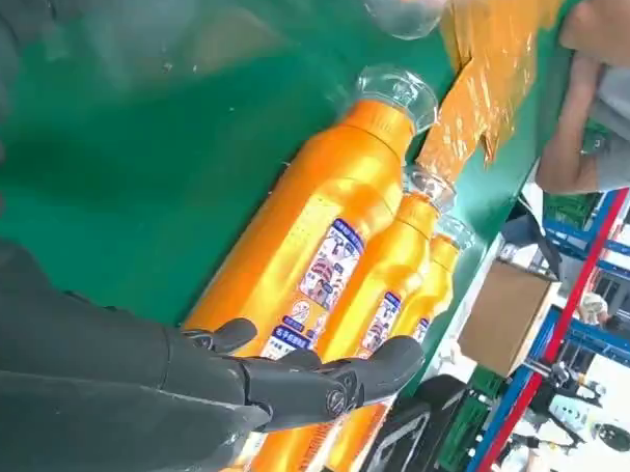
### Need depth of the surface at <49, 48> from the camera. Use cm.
18.2 centimeters.

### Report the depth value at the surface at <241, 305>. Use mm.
269 millimeters.

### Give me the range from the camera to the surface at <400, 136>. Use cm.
32.2 centimeters.

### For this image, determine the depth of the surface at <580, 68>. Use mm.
847 millimeters.

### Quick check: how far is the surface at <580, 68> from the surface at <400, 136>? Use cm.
72.5 centimeters.

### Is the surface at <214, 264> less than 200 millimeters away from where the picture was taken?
No.

